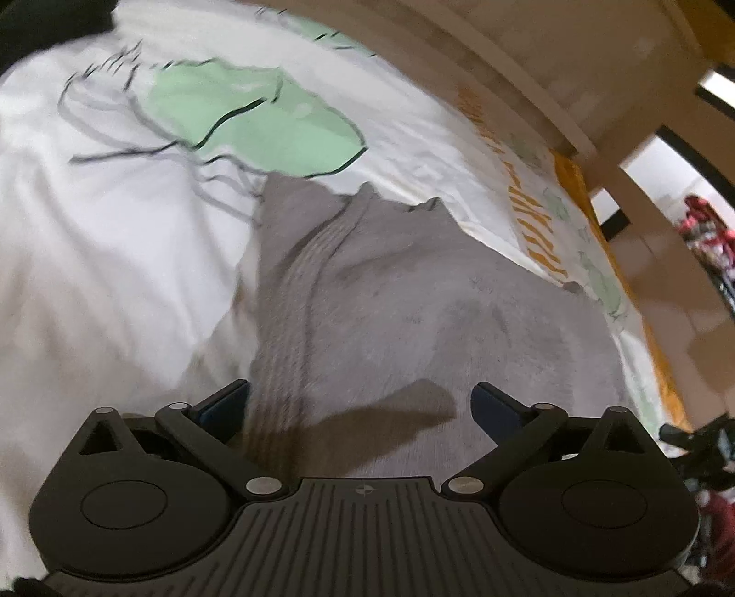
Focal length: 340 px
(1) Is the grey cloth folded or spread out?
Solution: The grey cloth is folded.
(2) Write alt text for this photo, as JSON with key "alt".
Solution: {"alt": "A robot gripper's view of a folded grey cloth lying on white bedding printed with green and orange patterns"}
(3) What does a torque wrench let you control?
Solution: How tightly a bolt is turned
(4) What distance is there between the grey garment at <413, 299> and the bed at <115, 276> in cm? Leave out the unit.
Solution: 13.8
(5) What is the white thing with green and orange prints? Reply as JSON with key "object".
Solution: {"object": "bedding"}
